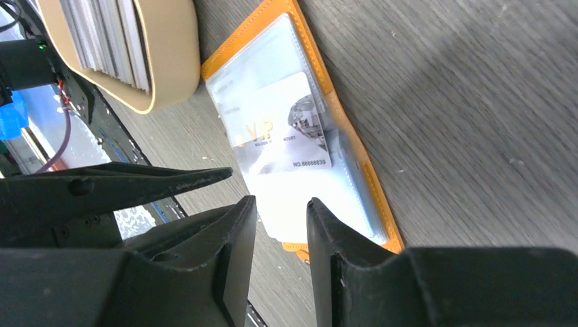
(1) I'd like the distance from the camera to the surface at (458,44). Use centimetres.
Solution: around 11.3 cm
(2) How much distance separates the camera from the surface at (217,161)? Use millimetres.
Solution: around 263 mm
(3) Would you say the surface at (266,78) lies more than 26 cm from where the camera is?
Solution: no
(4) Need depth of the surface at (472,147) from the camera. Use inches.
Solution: around 4.9 in
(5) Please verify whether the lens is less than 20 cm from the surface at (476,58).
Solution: yes
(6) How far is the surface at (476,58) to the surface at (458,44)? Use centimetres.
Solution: around 0.8 cm
